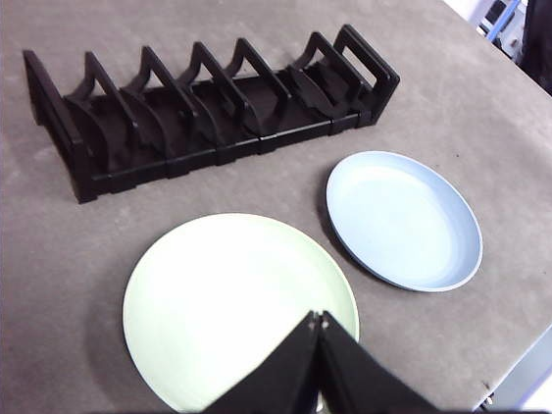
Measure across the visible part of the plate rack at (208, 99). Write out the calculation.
True size ≈ 40.3 cm
Opposite edges: (45, 127), (388, 99)
Apparent size = √((388 - 45)² + (127 - 99)²) = 344 px
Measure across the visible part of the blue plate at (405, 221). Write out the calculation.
True size ≈ 20.2 cm
Opposite edges: (331, 171), (474, 273)
Apparent size = √((474 - 331)² + (273 - 171)²) = 176 px
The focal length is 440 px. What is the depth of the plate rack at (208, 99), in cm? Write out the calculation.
Depth = focal length · true size / apparent size = 440 · 40.3 / 344 = 51.5 cm
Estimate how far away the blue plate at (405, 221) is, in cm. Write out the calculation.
Depth = focal length · true size / apparent size = 440 · 20.2 / 176 = 50.5 cm
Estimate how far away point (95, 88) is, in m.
0.483
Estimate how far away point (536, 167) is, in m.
0.718
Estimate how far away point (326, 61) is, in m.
0.614
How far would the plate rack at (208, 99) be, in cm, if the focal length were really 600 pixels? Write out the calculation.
Depth = focal length · true size / apparent size = 600 · 40.3 / 344 = 70.3 cm
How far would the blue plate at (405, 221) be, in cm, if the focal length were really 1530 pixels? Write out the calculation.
Depth = focal length · true size / apparent size = 1530 · 20.2 / 176 = 175.6 cm
